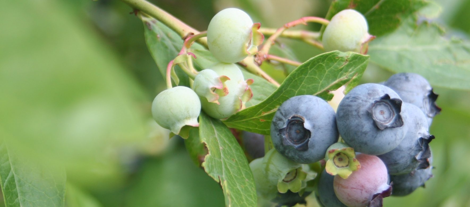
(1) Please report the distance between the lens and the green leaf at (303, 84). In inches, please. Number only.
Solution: 5.2
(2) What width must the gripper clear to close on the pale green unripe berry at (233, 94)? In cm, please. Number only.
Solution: 1.1
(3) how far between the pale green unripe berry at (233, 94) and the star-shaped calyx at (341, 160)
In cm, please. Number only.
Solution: 2.6
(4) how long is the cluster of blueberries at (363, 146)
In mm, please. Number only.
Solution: 39
